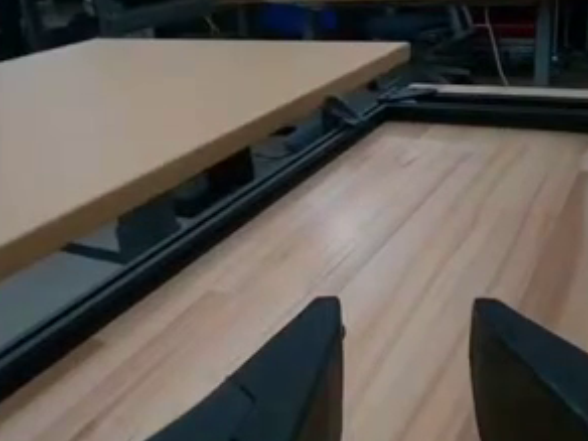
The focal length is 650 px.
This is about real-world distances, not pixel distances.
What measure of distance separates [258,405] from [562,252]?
0.439 metres

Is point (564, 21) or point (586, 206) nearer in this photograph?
point (586, 206)

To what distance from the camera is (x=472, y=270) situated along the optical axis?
1.497 ft

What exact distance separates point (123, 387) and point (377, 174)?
35.2cm

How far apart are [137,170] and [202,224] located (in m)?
0.118

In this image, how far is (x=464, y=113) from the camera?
770 mm

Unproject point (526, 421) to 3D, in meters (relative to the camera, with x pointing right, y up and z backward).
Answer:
(0.029, -0.025, -0.078)

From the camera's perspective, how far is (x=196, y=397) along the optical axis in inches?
14.58

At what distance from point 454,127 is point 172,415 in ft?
1.726

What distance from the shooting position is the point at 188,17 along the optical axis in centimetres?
339.5

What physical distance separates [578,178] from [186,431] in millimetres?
587

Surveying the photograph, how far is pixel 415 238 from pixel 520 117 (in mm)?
307

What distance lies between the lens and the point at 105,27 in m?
3.320

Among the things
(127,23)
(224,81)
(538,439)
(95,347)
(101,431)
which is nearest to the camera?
(538,439)

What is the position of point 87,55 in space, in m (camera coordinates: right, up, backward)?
(-0.385, 0.311, -1.270)

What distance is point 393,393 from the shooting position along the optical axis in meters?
0.348

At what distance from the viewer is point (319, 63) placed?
38.95 inches

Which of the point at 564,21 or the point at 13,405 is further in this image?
the point at 564,21

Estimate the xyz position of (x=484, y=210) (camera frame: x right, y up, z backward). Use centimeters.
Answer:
(16.2, 0.9, -54.2)

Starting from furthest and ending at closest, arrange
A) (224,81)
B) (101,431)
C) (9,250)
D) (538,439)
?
(224,81)
(9,250)
(101,431)
(538,439)

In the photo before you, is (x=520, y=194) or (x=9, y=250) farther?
(x=520, y=194)

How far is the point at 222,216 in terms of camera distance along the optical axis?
56.2cm

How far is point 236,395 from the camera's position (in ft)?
0.236
